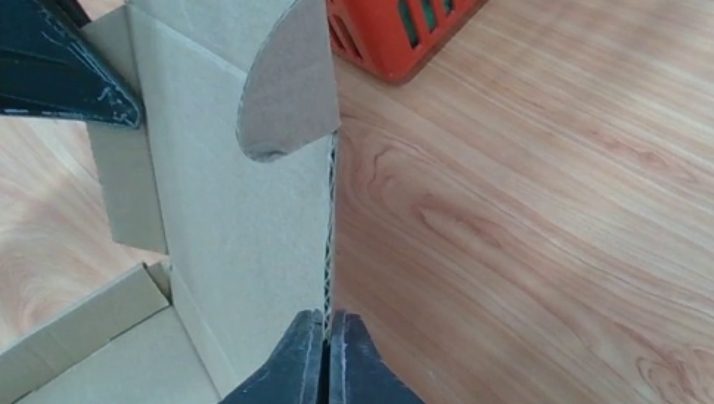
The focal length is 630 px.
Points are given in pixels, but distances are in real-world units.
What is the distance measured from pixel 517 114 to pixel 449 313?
116 millimetres

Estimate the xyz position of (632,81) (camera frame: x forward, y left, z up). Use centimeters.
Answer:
(33.1, -13.8, 6.0)

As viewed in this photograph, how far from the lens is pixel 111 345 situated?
33.6 cm

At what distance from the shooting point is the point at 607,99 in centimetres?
33.1

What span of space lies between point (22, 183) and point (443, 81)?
299 millimetres

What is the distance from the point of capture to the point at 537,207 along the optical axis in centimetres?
31.2

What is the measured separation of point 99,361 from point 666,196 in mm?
297

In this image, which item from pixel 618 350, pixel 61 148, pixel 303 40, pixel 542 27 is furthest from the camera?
pixel 61 148

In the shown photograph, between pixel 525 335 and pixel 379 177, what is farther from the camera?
pixel 379 177

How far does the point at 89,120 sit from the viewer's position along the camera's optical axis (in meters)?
0.287

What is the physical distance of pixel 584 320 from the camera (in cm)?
27.8

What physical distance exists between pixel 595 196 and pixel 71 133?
1.157ft

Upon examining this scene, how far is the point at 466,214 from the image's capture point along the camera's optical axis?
32.2 cm

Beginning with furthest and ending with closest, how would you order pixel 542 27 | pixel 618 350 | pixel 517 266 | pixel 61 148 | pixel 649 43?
pixel 61 148 > pixel 542 27 > pixel 649 43 > pixel 517 266 > pixel 618 350

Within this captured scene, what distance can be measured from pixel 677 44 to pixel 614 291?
13.9 centimetres

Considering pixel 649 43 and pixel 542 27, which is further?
pixel 542 27

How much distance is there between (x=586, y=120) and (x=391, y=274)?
125 millimetres

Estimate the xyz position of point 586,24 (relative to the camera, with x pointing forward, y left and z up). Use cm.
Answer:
(35.9, -12.4, 9.6)

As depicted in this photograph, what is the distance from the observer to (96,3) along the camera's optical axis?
517 millimetres

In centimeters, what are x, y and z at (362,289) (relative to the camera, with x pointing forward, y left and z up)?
(31.8, -0.2, -4.5)

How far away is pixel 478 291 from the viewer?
0.981 ft

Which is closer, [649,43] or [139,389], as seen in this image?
[139,389]

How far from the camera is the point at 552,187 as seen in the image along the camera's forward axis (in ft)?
1.032
